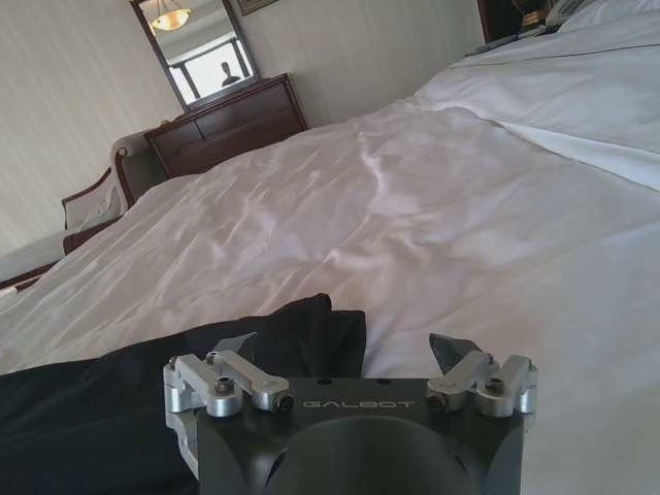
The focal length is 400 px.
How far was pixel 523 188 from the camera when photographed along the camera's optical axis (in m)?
0.45

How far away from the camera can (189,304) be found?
536 mm

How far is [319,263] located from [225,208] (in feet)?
1.53

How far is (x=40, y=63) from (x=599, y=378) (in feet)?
13.55

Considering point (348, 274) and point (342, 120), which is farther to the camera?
point (342, 120)

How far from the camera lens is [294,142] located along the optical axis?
1442 millimetres

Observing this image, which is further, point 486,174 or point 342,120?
point 342,120

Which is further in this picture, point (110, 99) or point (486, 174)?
point (110, 99)

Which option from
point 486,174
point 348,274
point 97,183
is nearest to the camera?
point 348,274

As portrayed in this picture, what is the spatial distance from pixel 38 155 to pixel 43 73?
681 mm

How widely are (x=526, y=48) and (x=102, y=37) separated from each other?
3.31m

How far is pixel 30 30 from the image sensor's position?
10.154ft

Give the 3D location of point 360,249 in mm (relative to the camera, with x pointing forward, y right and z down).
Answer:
(497, 43, -3)

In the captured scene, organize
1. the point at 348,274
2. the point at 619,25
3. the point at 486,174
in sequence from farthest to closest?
the point at 619,25
the point at 486,174
the point at 348,274

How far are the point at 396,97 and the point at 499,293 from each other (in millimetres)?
3316

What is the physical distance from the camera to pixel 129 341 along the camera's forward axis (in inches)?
19.11

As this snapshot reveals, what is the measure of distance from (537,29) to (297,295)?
2042 mm

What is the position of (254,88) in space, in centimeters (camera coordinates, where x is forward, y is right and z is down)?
(287.7, -50.7, -116.6)

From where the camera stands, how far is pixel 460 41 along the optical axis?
319.6cm

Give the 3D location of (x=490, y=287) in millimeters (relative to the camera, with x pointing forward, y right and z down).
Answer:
(338, 138, 30)

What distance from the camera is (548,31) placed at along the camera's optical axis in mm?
1725

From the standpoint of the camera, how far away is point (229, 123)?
2966 mm

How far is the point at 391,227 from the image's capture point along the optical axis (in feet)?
1.70
